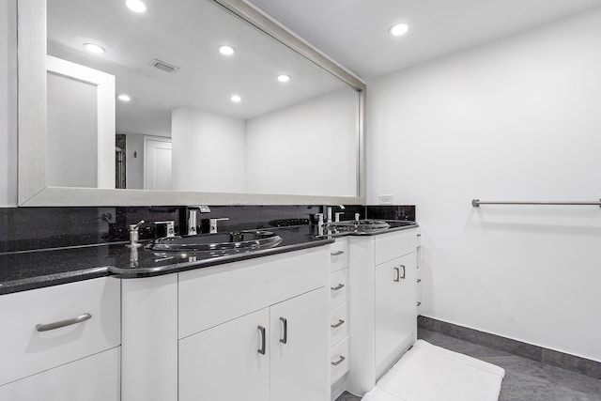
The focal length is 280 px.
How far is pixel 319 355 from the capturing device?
4.12 ft

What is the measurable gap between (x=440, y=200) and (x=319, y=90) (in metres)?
1.33

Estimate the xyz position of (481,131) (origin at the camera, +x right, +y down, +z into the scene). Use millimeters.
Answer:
(1354, -520, 2090)

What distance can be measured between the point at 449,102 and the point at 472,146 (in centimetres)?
40

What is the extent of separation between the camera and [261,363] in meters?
1.01

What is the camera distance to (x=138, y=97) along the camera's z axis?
1.24 meters

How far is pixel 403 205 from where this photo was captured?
2.44 m

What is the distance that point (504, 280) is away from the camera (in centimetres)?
200

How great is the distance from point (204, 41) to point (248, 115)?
1.46ft

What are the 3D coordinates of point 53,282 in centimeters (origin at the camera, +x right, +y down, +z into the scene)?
(-58, 19, 65)

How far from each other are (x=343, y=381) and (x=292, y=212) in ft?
3.49

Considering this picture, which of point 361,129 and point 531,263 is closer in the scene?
point 531,263

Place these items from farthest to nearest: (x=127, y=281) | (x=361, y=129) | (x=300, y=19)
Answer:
1. (x=361, y=129)
2. (x=300, y=19)
3. (x=127, y=281)

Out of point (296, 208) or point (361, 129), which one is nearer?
point (296, 208)

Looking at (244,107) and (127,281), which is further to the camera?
(244,107)

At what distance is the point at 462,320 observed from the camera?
2.17 metres

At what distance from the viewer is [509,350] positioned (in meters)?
1.96

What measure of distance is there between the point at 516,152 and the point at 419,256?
105 centimetres

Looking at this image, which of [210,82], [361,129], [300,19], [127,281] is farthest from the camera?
[361,129]

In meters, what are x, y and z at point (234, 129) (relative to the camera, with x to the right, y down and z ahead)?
(-0.40, -0.43, 1.67)

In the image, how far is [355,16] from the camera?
179 centimetres

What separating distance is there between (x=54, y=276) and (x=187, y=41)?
3.96ft

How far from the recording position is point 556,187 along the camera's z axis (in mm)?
1810
